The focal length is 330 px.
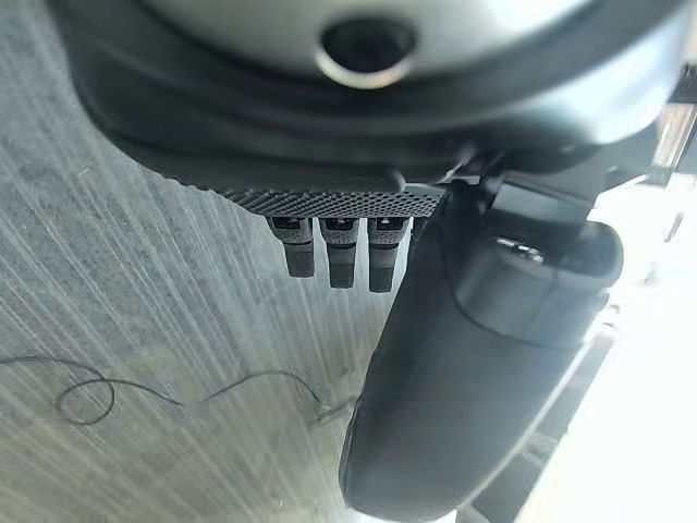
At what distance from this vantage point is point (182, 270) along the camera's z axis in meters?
0.699

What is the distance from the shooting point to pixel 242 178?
0.064 meters

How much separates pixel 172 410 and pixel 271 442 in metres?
0.428

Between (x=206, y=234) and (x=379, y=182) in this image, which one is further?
(x=206, y=234)

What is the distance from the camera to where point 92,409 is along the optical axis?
2.149ft

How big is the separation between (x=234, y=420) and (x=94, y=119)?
1.048 m

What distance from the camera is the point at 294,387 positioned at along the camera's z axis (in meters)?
1.112

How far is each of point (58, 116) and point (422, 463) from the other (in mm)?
677

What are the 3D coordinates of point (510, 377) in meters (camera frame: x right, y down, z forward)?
(0.029, 0.020, 0.065)

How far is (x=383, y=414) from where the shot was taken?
0.246 feet

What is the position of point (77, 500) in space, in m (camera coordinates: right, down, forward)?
(-0.601, 0.473, 0.682)

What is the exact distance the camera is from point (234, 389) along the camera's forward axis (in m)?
0.914

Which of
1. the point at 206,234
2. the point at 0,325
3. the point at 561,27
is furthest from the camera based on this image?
the point at 206,234

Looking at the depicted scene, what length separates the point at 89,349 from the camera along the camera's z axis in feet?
2.037

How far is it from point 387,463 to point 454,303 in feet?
0.145

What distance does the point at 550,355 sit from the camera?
63mm

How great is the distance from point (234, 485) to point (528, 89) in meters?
1.271

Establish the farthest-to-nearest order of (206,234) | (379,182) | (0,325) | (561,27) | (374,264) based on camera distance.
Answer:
(206,234)
(0,325)
(374,264)
(379,182)
(561,27)

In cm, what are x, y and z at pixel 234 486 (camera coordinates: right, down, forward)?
(-40.3, 65.9, 103.3)

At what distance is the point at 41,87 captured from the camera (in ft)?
1.501

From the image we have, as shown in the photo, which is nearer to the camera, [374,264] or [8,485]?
[374,264]

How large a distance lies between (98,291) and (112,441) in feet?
1.135

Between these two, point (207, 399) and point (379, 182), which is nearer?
point (379, 182)
